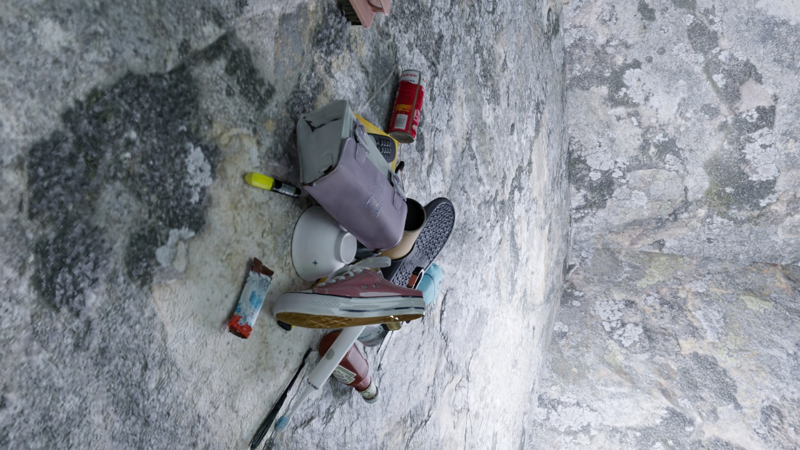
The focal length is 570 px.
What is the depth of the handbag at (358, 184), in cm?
84.6
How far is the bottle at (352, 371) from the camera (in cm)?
99.4
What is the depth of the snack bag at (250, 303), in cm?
74.8
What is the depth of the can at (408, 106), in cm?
110.0
